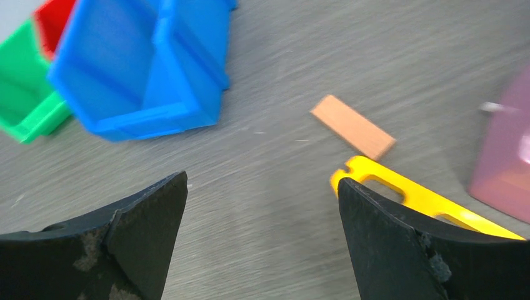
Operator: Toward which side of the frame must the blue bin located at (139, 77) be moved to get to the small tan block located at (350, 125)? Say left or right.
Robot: right
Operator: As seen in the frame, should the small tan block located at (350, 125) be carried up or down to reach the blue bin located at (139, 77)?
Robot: up
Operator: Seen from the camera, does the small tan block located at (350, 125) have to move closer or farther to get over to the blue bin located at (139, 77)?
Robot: farther
